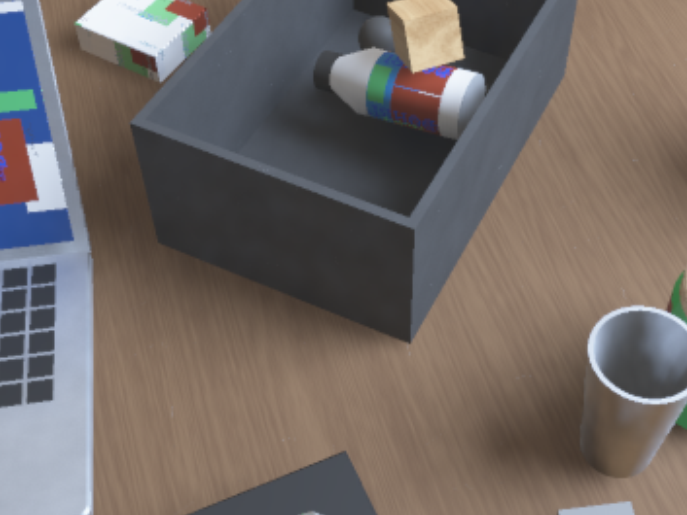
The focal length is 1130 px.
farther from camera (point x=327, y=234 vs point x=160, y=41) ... point x=160, y=41
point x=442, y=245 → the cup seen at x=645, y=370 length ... 0.156 m
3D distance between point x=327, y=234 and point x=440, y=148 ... 0.192 m
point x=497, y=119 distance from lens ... 0.759 m
